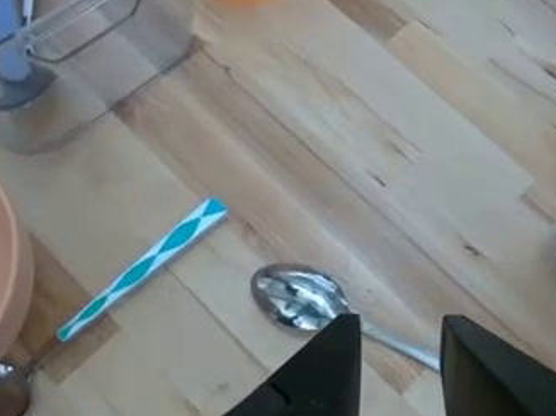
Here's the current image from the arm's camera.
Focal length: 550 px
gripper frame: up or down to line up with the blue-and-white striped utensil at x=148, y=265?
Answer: Down
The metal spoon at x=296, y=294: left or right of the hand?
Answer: Left
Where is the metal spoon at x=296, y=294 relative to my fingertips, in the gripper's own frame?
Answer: Left: 45 mm / down: 93 mm / forward: 210 mm
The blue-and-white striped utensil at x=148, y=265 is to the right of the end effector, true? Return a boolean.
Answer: False
